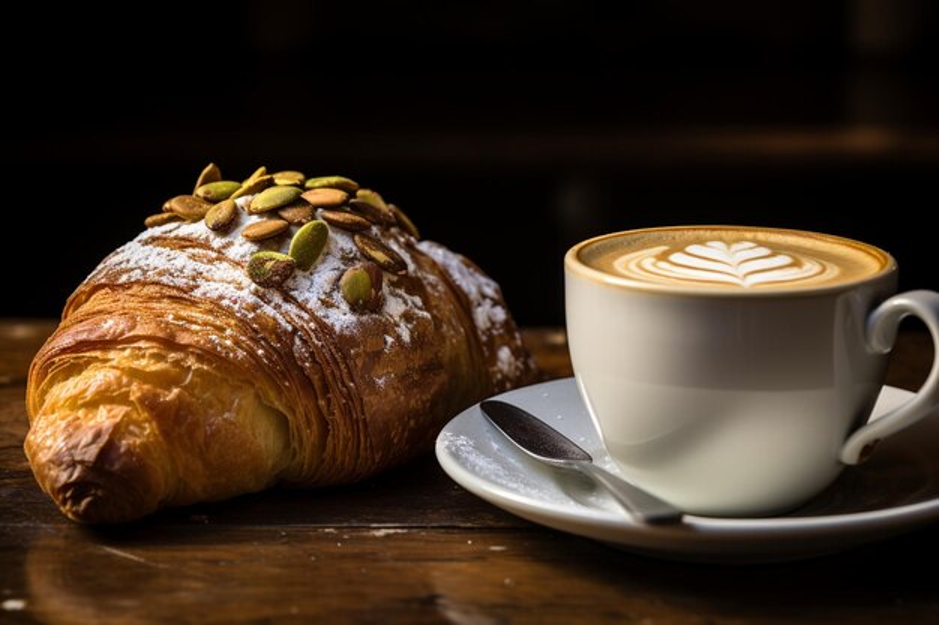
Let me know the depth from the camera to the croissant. Approx. 55.8 cm
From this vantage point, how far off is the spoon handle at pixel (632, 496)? Approx. 50.1 cm
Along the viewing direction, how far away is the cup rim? Approx. 50.1 cm
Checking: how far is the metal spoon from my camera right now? Approx. 54.6 cm
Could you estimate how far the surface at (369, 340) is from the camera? Approx. 57.5 cm
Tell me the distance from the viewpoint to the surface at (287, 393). Approx. 55.9 cm
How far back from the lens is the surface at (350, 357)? Approx. 57.0 cm
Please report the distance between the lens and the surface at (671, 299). Approx. 50.6 cm
